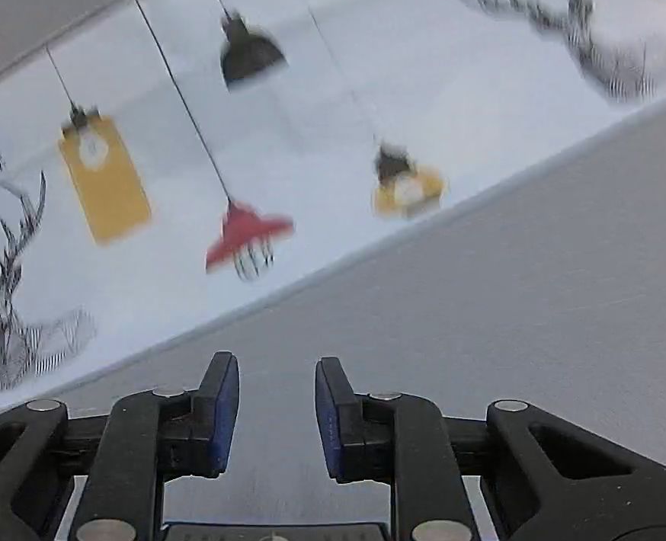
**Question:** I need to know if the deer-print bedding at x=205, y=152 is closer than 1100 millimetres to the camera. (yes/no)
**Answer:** Yes.

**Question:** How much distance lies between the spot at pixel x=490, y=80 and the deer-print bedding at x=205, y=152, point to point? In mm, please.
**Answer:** Approximately 265 millimetres.

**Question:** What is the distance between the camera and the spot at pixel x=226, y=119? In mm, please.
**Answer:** Approximately 483 millimetres.

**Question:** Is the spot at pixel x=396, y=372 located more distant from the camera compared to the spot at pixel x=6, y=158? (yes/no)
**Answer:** No.

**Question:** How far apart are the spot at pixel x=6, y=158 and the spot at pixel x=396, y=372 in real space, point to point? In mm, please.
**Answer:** Approximately 411 millimetres.

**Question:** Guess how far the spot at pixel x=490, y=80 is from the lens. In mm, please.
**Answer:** Approximately 486 millimetres.

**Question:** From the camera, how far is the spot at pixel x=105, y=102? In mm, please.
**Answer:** Approximately 476 millimetres.

